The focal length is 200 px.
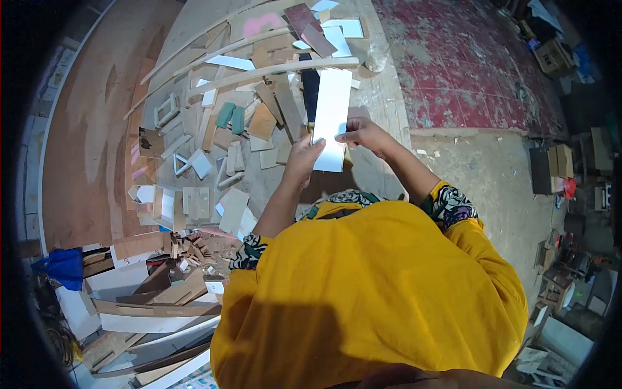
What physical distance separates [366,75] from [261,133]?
38.5cm

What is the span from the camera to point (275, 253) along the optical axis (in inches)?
10.57

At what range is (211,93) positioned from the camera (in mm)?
550

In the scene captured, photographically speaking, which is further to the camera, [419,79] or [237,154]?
[419,79]

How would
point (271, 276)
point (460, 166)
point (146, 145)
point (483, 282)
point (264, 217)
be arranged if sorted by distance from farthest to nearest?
point (460, 166) → point (146, 145) → point (264, 217) → point (271, 276) → point (483, 282)

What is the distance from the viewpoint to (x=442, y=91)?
1068 mm

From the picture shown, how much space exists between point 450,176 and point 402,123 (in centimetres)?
94.7

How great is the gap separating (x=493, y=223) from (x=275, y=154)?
175.0 cm

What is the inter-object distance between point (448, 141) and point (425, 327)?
1.425 metres

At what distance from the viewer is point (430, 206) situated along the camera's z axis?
345 mm

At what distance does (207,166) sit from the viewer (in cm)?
58.2

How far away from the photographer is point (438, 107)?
3.518ft

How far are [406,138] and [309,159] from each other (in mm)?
350

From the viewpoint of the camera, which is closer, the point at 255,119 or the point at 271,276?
the point at 271,276

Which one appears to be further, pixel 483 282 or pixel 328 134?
pixel 328 134

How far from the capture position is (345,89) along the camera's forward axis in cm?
36.6

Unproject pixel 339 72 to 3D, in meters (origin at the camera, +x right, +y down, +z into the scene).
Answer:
(0.036, -0.266, 0.351)

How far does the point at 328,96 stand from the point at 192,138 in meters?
0.536

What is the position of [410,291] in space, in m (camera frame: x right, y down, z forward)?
(0.087, 0.089, 0.169)

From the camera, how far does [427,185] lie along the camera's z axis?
34.2cm

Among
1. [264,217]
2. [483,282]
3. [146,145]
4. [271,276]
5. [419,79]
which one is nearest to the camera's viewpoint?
[483,282]

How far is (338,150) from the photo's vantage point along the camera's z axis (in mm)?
402

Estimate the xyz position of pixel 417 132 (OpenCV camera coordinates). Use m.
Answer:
(0.616, -0.444, 1.123)
